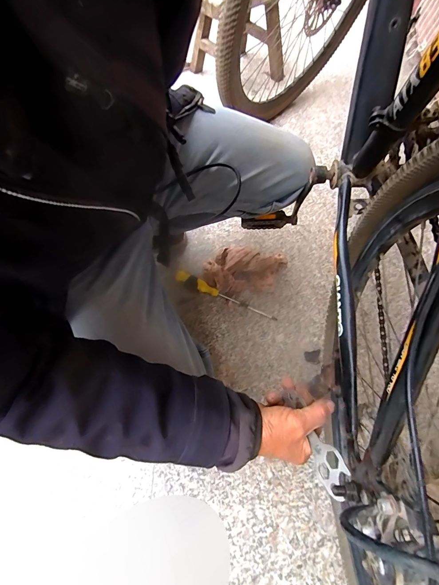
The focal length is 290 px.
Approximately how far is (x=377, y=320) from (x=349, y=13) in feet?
3.081

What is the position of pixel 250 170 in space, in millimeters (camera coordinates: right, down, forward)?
(49, -197, 468)

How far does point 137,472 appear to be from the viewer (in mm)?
520

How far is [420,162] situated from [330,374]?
249 millimetres

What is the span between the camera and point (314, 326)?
0.653 meters

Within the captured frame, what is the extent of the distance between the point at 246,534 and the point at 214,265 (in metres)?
0.518

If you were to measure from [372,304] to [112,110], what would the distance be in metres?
0.471

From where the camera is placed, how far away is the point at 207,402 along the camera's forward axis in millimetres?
312

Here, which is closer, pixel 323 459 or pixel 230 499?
pixel 323 459

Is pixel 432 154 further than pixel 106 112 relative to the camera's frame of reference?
Yes

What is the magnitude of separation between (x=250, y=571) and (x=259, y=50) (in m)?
1.336

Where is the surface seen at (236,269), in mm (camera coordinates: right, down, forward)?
(41, -54, 697)

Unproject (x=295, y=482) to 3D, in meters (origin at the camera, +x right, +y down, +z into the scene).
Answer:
(0.138, 0.346, 0.520)

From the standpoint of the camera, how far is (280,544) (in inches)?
18.87

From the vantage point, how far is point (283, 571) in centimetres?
46.3

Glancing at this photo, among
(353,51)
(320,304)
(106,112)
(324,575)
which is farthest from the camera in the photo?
(353,51)

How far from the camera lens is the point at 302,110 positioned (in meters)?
0.966

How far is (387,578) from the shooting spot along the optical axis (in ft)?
0.632

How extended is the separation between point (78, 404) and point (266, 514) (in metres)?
0.426

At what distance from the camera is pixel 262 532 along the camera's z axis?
1.593 feet

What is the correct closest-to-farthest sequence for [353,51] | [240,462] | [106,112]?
[106,112], [240,462], [353,51]

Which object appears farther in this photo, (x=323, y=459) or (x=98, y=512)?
(x=98, y=512)

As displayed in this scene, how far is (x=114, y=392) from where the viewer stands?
0.915 feet
